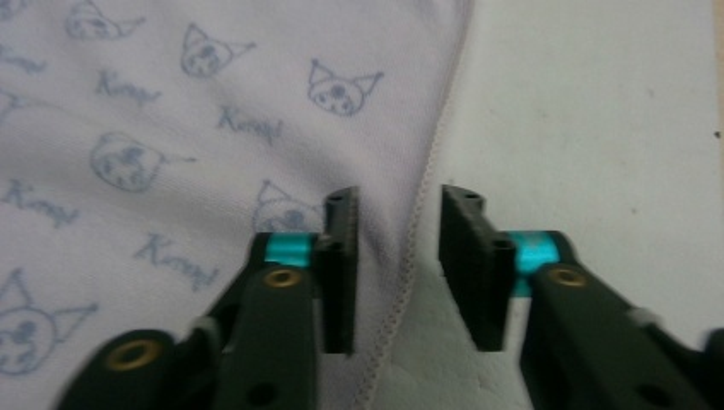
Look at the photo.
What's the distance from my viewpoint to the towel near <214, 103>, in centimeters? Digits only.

13.3

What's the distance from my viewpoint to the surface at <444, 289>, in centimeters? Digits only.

9.4

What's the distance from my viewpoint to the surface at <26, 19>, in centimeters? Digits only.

16.2

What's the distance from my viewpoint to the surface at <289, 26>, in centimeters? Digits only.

15.9

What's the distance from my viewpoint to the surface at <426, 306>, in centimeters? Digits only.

9.2

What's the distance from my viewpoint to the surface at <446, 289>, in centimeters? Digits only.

9.4

